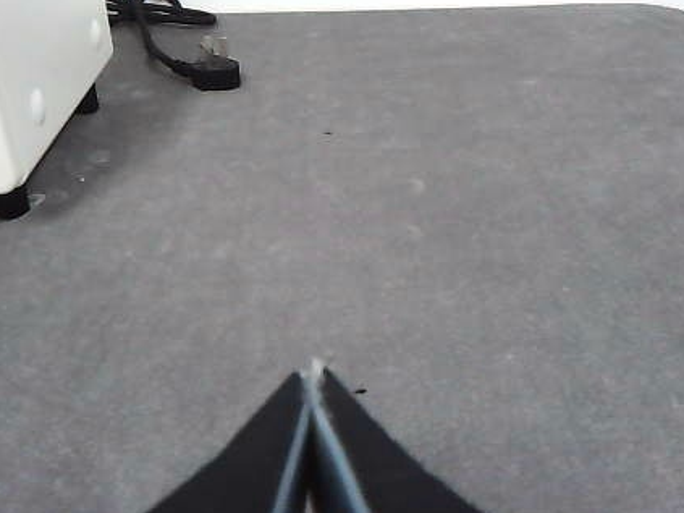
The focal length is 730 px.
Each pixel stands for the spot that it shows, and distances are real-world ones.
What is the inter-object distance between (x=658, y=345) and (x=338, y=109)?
0.29 metres

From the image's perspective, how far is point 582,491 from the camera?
25.9 cm

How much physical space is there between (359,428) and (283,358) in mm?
207

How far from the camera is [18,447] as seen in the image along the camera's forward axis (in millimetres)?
268

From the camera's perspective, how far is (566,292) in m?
0.35

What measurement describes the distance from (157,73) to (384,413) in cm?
39.7

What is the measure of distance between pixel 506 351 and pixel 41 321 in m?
0.21

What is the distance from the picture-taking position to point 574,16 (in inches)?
28.38

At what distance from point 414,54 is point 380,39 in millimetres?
45

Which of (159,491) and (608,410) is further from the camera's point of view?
(608,410)

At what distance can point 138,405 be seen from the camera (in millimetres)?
286

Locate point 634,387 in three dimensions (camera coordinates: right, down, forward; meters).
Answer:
(0.118, 0.053, 0.300)

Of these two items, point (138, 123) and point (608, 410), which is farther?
point (138, 123)

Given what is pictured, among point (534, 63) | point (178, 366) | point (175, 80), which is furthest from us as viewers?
point (534, 63)

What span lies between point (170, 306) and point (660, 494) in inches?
8.41

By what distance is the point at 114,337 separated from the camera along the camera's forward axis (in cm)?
31.8

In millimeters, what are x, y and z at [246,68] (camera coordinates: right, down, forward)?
(-78, -154, 594)

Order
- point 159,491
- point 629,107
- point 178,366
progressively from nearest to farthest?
point 159,491 < point 178,366 < point 629,107

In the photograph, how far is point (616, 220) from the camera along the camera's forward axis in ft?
1.33

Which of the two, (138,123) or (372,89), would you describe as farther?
(372,89)

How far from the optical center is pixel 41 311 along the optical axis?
331 mm

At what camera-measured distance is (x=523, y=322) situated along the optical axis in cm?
33.2

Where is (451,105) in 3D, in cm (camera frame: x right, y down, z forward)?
(8.0, -11.0, 53.5)
